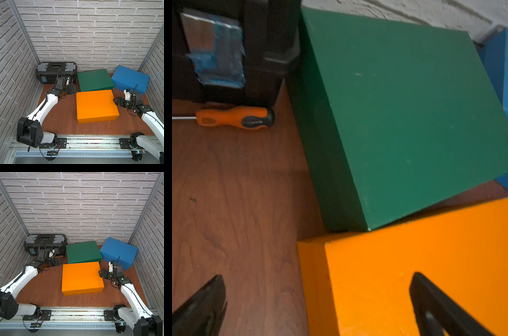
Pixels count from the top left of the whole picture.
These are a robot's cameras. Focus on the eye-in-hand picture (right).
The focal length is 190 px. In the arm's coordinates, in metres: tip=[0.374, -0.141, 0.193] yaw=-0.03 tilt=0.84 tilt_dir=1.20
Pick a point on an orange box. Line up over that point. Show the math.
Orange box: at (433, 262)
Where the gripper would land: (274, 249)
Offset right in the picture ≈ 0.155 m
Offset up in the picture ≈ -0.009 m
Picture right, in the arm's axes = (cos(yaw), sin(yaw)) = (cos(-0.03), sin(-0.03)) = (1.000, -0.030)
Picture up, in the arm's axes = (-sin(yaw), cos(yaw)) = (0.030, 1.000)
Move = offset right * picture right + offset up * picture up = 0.155 * (1.000, -0.030) + (-0.009) * (0.030, 1.000) = (0.155, -0.014) m
Target = tip + move = (0.374, -0.141) + (0.155, -0.014) = (0.529, -0.155) m
Distance to move = sqrt(0.155^2 + (-0.014)^2) = 0.156 m
Lined up before the move (within 0.02 m)? 0.156 >= 0.02, so no
